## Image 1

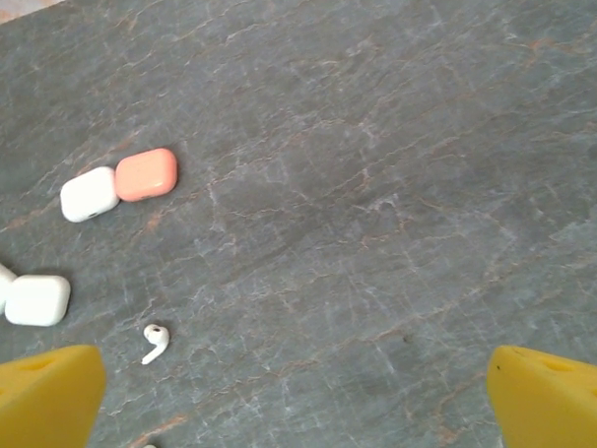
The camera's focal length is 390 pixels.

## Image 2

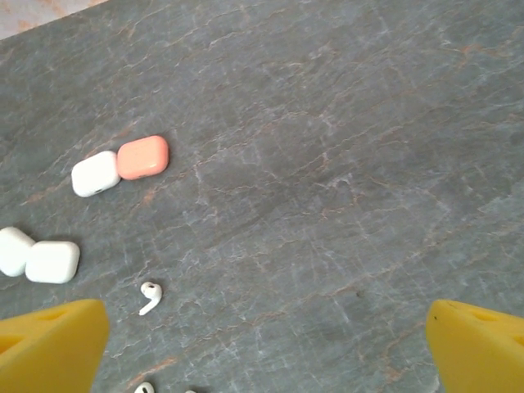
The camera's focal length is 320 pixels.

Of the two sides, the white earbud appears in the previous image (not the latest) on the left.
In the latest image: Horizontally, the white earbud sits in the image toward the left.
